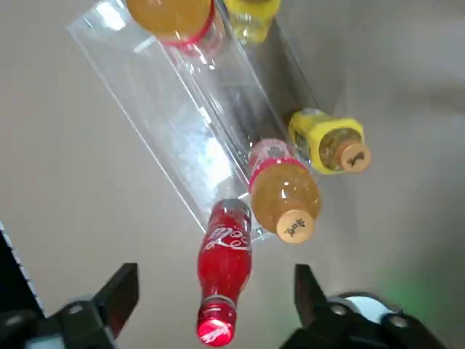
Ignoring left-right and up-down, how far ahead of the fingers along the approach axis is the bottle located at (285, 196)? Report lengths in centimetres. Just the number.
8.6

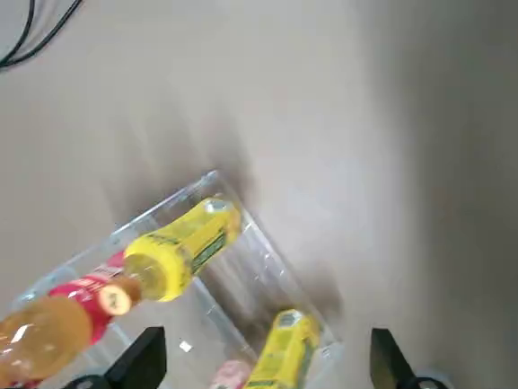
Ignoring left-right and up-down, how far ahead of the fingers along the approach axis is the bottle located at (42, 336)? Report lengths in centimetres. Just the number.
12.0

